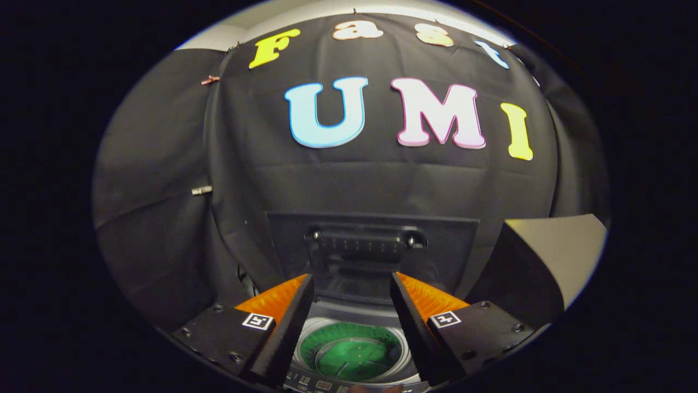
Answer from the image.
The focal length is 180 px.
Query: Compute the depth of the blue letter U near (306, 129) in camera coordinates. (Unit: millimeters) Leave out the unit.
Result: 581
